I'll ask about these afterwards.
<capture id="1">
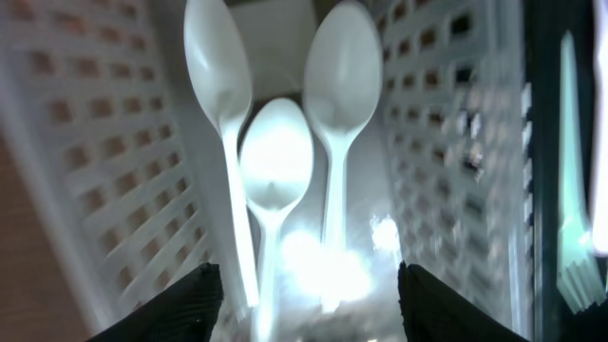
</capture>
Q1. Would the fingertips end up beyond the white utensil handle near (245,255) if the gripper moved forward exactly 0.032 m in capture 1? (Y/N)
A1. N

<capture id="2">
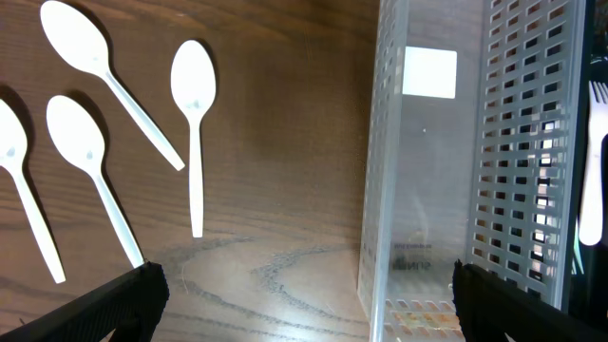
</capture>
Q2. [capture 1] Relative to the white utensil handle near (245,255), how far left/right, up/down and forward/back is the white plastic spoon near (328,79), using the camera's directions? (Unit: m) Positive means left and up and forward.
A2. (-0.045, 0.092, -0.027)

